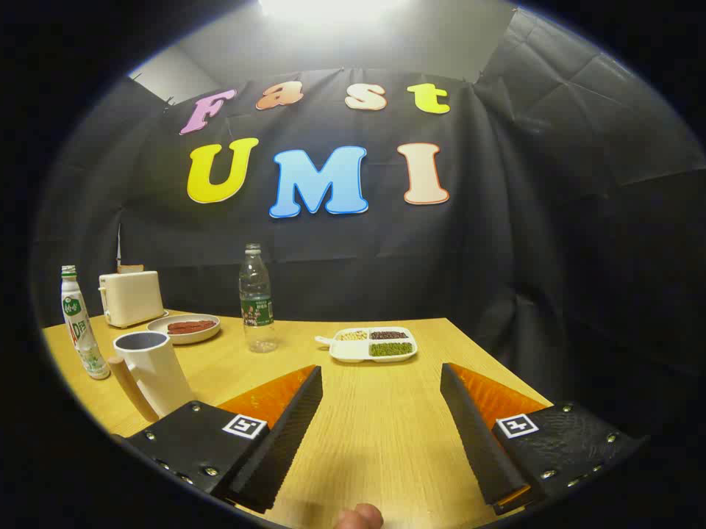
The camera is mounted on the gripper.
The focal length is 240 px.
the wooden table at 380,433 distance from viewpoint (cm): 16
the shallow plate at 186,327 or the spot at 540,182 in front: shallow plate at 186,327
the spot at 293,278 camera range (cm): 80
